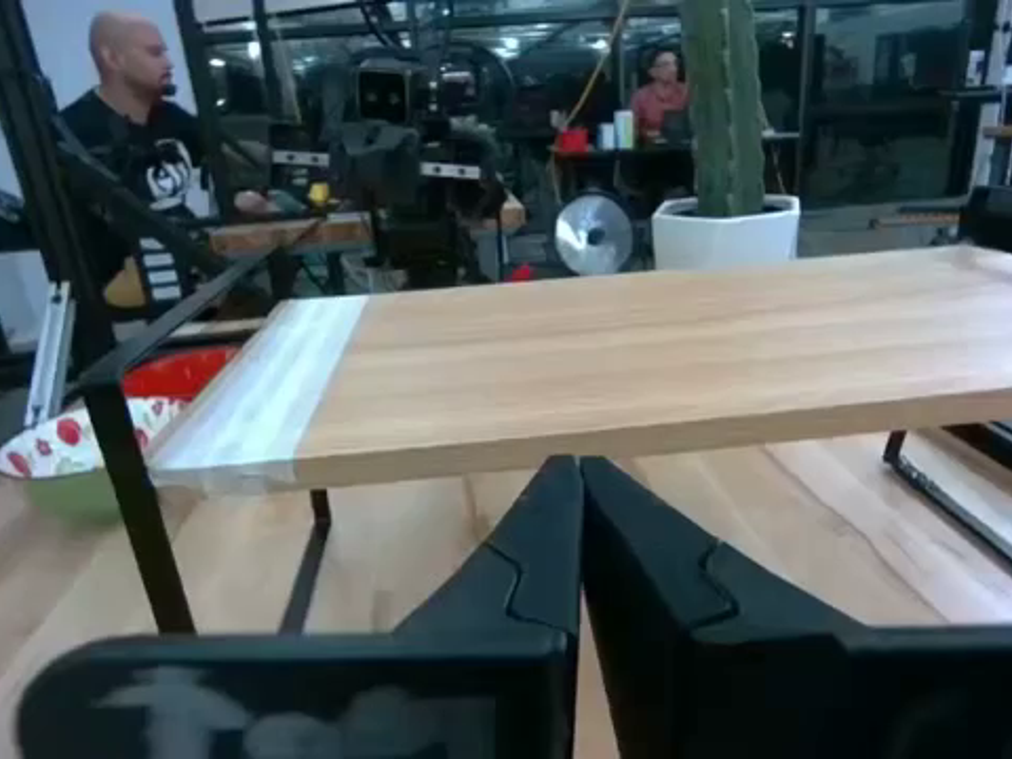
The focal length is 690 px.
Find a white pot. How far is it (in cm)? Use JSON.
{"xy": [701, 243], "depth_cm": 60.9}
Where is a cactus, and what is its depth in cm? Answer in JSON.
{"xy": [724, 85], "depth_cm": 59.6}
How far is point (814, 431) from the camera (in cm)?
21.9
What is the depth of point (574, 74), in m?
3.765
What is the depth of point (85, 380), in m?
0.190
